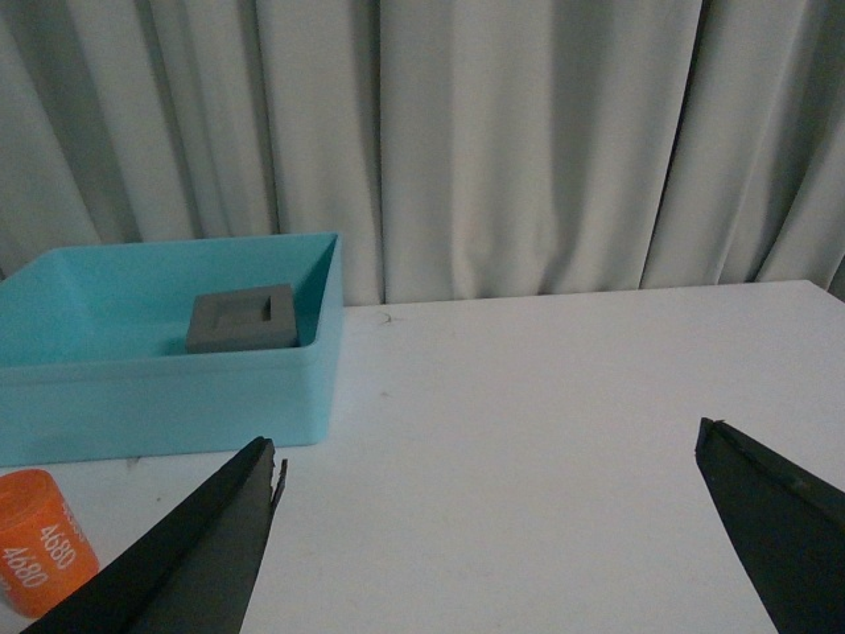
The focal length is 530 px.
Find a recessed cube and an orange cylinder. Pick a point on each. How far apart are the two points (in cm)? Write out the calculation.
Recessed cube: at (251, 317), depth ≈ 46.8 cm
Orange cylinder: at (48, 560), depth ≈ 30.4 cm
Offset across the image ≈ 15.8 cm
Depth offset = 46.8 - 30.4 = 16.4 cm
Distance = sqrt(offset across the image^2 + depth offset^2) = sqrt(15.8^2 + 16.4^2) = 22.8 cm
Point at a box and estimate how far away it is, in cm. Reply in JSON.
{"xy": [89, 329], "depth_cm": 59.9}
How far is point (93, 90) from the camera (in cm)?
50.7
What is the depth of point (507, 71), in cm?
51.6
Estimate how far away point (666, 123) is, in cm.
53.3
